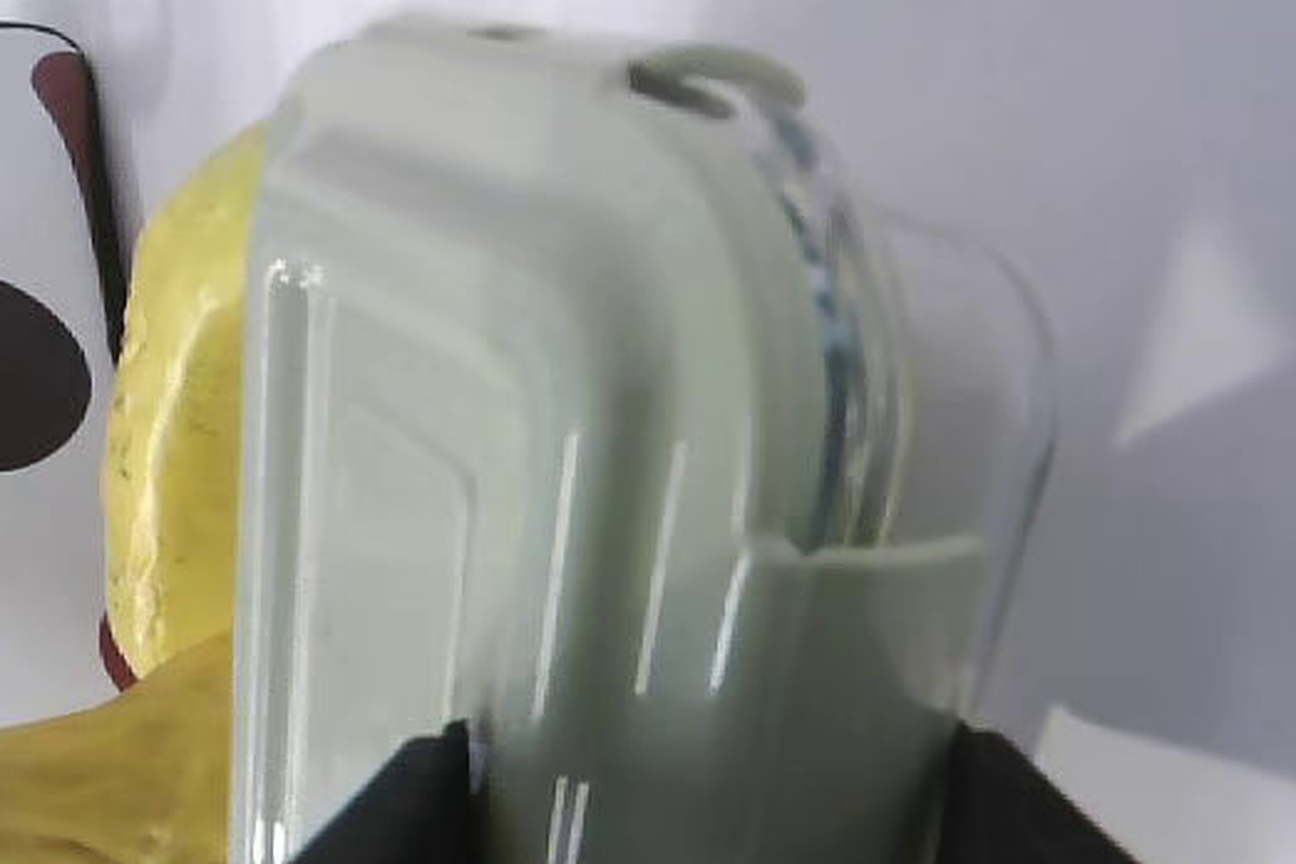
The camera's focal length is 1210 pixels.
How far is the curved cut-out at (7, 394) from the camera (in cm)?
33.2
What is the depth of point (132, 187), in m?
0.36
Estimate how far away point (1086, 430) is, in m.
0.13
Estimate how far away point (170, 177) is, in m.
0.33
